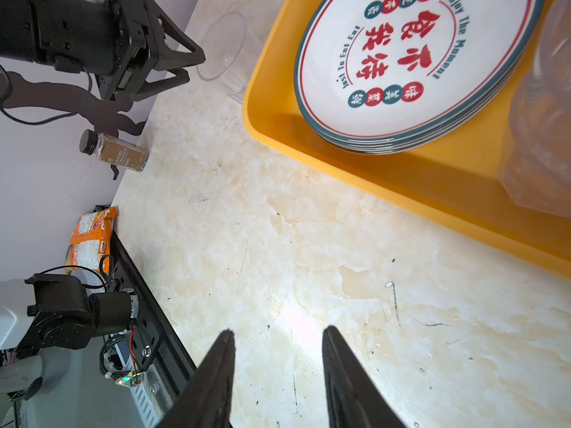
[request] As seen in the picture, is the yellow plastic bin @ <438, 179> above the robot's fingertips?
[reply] Yes.
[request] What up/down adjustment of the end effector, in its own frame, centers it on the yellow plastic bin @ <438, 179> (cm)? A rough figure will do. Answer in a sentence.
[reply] In tool coordinates, the vertical delta from the gripper's pointing axis to the yellow plastic bin @ <438, 179> is 1 cm up.
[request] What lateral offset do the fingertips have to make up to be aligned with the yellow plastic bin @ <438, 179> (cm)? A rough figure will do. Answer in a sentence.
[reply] Measured left/right from the fingertips, the yellow plastic bin @ <438, 179> sits 15 cm right.
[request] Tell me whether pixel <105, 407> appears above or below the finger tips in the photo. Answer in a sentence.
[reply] Pixel <105, 407> appears below the finger tips in the photo.
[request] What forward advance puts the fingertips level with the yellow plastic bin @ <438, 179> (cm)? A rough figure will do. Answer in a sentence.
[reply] Moving straight along its axis, the tool tip reaches the level of the yellow plastic bin @ <438, 179> after 14 cm.
